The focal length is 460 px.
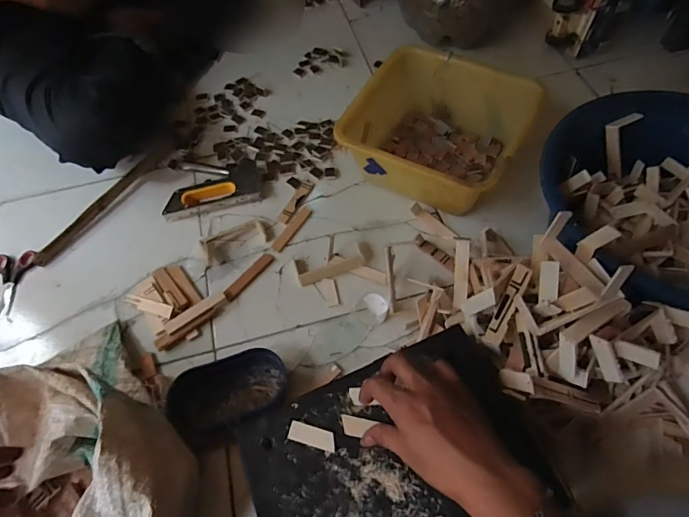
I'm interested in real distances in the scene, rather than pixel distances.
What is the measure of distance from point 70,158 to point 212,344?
37.9 cm

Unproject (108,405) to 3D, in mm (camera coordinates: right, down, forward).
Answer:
(-250, 156, 485)

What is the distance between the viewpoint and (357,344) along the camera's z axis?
0.66 metres

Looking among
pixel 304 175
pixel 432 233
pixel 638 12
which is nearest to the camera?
pixel 432 233

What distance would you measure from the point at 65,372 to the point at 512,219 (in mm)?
666

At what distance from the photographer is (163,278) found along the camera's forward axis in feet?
2.42

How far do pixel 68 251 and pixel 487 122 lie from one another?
762 mm

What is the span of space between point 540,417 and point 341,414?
0.758ft

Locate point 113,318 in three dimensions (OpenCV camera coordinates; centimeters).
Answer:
(-36.7, 9.6, 72.8)

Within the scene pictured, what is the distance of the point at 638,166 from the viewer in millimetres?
696

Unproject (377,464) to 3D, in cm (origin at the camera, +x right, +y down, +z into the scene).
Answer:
(3.3, 20.6, 45.8)

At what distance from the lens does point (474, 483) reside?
347mm

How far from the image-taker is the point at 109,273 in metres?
0.75

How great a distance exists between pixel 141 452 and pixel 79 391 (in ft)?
0.34

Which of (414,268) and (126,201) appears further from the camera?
(126,201)

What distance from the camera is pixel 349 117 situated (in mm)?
731

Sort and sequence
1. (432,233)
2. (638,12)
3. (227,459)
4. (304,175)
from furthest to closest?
(638,12) → (304,175) → (432,233) → (227,459)

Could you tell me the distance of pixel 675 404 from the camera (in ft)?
1.81

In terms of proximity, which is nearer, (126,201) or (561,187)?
(561,187)

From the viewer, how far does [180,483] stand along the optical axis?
0.51 meters

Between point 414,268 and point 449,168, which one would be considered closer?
point 414,268

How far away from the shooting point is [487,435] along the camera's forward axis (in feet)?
1.22

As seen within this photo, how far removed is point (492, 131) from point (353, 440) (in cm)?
60.5
